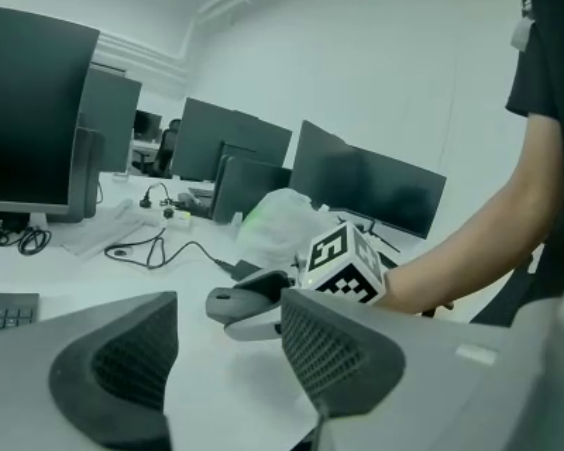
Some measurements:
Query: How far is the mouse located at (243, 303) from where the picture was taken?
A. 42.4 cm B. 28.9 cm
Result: B
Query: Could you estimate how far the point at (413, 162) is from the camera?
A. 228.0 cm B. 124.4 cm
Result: B
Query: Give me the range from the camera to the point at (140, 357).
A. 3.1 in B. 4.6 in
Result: A
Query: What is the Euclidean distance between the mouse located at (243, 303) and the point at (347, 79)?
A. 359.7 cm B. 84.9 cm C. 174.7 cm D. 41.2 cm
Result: C
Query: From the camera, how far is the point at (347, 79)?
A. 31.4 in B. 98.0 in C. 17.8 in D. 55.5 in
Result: D
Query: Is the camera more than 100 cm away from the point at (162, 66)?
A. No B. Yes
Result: B
